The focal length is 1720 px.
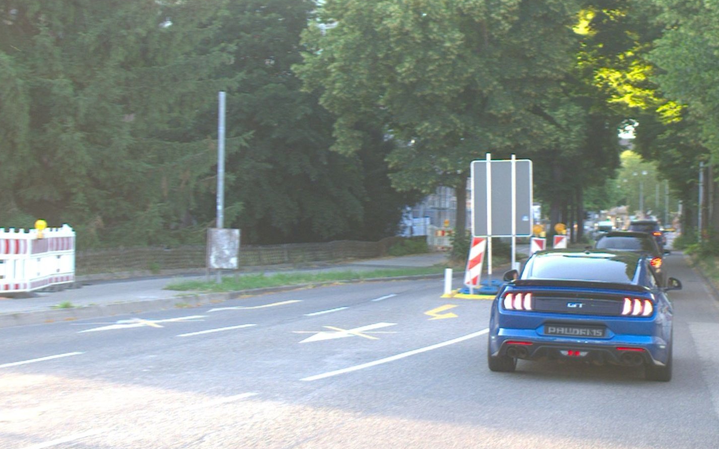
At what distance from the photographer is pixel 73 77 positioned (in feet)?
138

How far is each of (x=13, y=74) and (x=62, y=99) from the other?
203 cm

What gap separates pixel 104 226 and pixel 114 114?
288 cm

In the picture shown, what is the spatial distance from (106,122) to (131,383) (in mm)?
27327

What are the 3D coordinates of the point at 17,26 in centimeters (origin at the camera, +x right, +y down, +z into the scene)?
(-863, -497, 4350)

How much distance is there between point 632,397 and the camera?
16586mm

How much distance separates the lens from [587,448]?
12362 millimetres

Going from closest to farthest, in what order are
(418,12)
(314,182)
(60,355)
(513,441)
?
(513,441) → (60,355) → (418,12) → (314,182)

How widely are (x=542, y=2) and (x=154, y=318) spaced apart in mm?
31163

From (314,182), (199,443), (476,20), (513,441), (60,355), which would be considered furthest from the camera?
(314,182)

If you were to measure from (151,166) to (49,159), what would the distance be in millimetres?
2630

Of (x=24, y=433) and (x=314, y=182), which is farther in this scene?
(x=314, y=182)

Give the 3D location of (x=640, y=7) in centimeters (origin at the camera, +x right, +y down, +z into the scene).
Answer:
(1050, -807, 6474)

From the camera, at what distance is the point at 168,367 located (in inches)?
682

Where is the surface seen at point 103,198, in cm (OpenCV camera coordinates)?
(-631, -64, 4239)

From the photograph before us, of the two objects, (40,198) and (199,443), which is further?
(40,198)

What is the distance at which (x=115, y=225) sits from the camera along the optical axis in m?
43.5

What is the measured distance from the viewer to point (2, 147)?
138 ft

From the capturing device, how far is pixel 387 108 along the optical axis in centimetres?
6544

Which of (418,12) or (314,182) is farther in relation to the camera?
(314,182)

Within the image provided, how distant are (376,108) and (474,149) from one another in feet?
42.5

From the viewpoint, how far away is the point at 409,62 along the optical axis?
55.7 m

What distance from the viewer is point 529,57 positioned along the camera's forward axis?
5439cm
